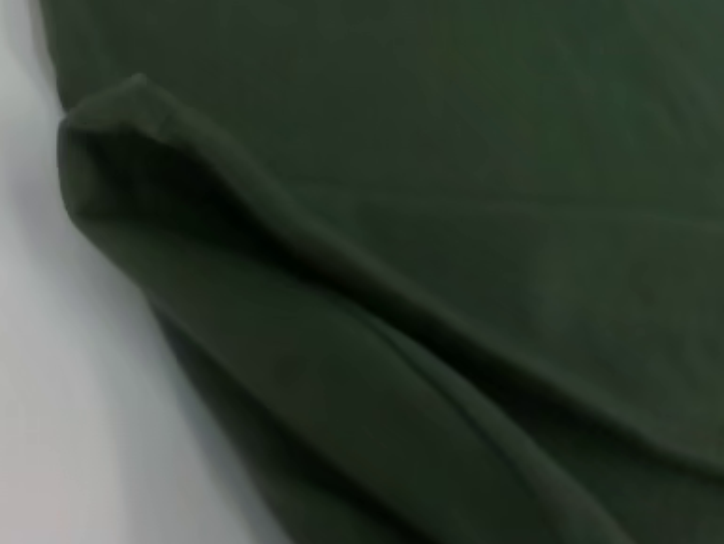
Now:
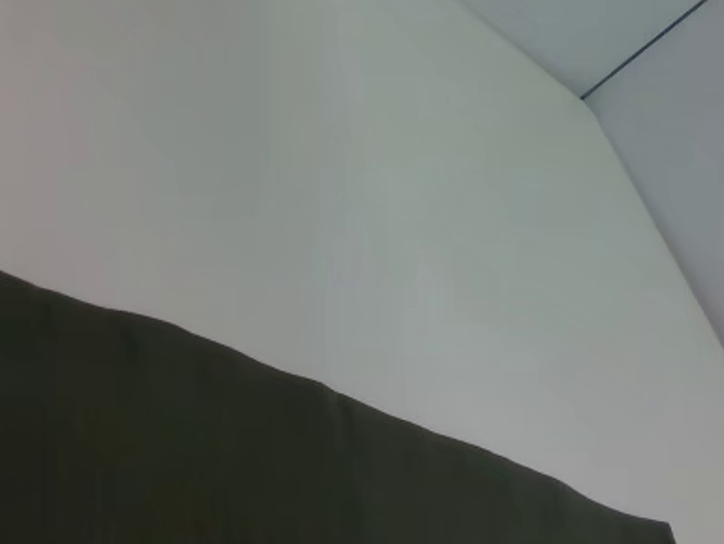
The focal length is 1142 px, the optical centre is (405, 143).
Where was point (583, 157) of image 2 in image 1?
out of view
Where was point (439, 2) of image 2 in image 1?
out of view
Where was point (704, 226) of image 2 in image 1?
out of view
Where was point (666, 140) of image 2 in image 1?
out of view
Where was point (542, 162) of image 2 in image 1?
out of view
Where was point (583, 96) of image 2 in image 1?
out of view
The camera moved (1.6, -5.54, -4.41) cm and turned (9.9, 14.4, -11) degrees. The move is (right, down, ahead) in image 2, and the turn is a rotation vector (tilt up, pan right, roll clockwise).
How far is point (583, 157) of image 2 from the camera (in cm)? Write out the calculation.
In image 1: out of view, so can't triangulate
Depth by eye: about 104.6 cm
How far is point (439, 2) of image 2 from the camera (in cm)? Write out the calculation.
In image 1: out of view, so can't triangulate
Depth by eye: about 100.8 cm
